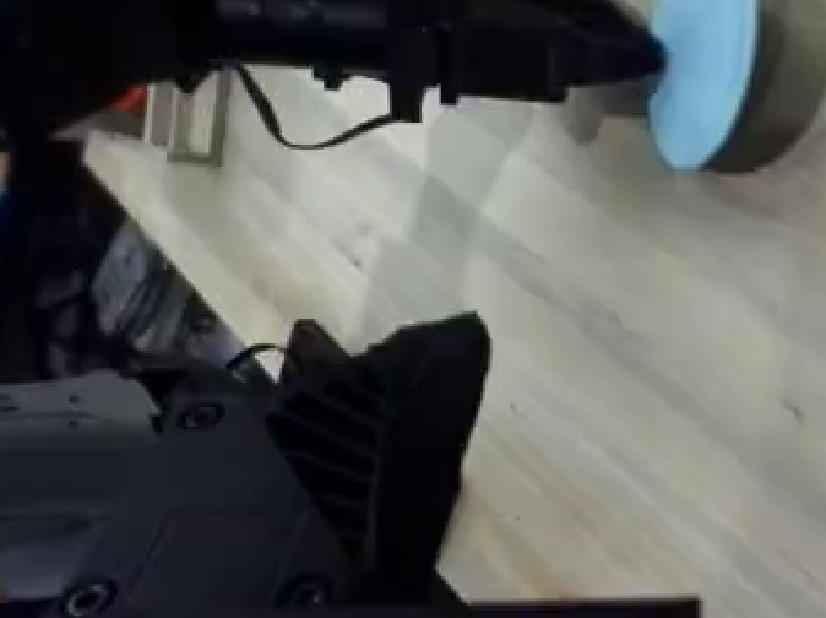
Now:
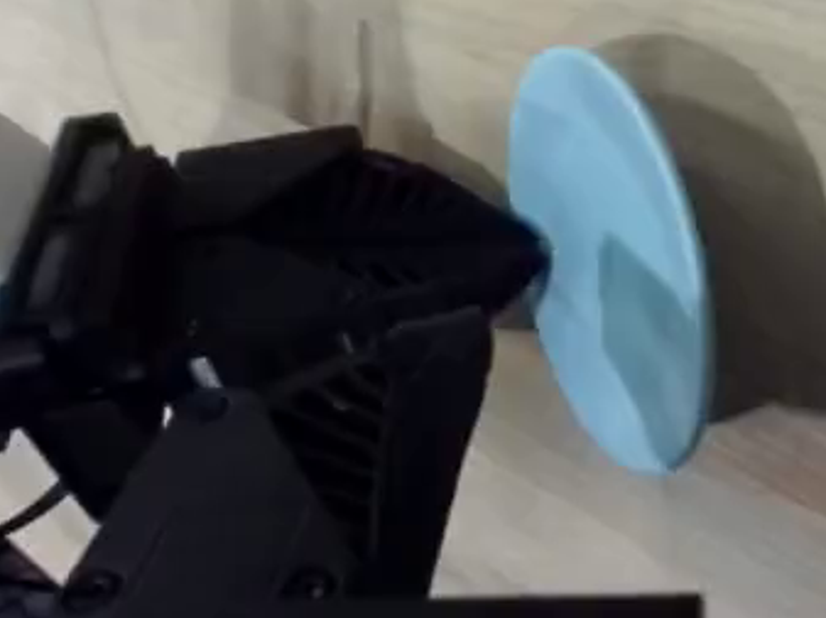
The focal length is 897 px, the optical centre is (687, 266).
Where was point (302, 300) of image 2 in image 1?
[535, 23]
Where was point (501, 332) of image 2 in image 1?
[625, 120]
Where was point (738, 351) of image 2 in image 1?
[769, 126]
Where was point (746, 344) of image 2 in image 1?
[775, 121]
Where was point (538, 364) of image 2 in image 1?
[645, 137]
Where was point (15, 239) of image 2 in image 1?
out of view
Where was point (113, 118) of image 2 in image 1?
out of view
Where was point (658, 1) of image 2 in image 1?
out of view
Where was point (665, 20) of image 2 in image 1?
out of view
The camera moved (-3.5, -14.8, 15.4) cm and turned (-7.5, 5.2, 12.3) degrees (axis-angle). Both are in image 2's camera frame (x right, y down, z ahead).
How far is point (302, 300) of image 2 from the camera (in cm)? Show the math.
Same point in image 1: (535, 23)
Lens distortion: small
With the camera's turn undone = (535, 23) rotated by (7.5, -5.2, -12.3) degrees = (376, -64)
Shift in y = -64 - 300 = -364 px
Pixels from centre = -64 - 266 = -330 px
Depth = (focal length * move down - pixels from centre * move ahead) / shift = (897 * (-14.8) - (-330) * 15.4) / (-364) = (-13275.6 - (-5082)) / (-364) = -8193.6 / (-364) = 22.5 cm
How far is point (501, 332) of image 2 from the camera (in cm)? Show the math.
Same point in image 1: (625, 120)
Lens distortion: small
With the camera's turn undone = (625, 120) rotated by (7.5, -5.2, -12.3) degrees = (496, 21)
Shift in y = 21 - 332 = -311 px
Pixels from centre = 21 - 266 = -245 px
Depth = (focal length * move down - pixels from centre * move ahead) / shift = (897 * (-14.8) - (-245) * 15.4) / (-311) = (-13275.6 - (-3773)) / (-311) = -9502.6 / (-311) = 30.6 cm
